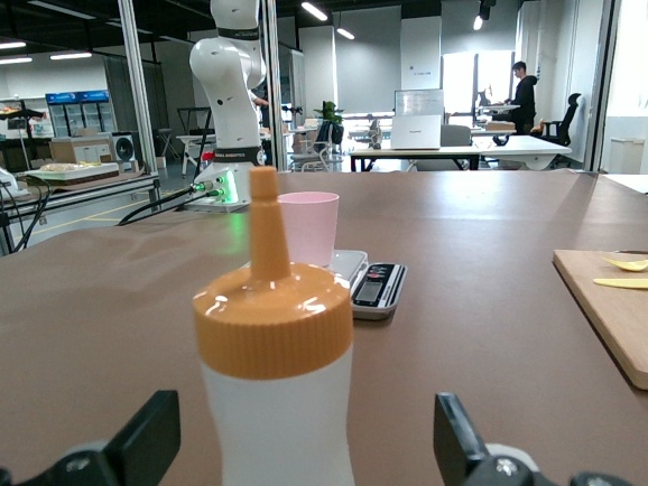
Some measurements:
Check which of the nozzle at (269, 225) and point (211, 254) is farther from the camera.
Point (211, 254).
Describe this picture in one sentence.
A squeeze bottle with an orange top stands on a brown table in front of an open gripper, with a pink cup, a wooden board with yellow cutlery, a white robot arm and a person at a desk further back.
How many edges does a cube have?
12 edges
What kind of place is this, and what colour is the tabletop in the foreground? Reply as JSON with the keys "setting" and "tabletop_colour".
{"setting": "robotics lab or office", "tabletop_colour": "brown"}
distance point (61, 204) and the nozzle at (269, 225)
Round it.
Roughly 170 centimeters.
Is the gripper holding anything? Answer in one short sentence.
No, its jaws are open and don't appear to be gripping anything.
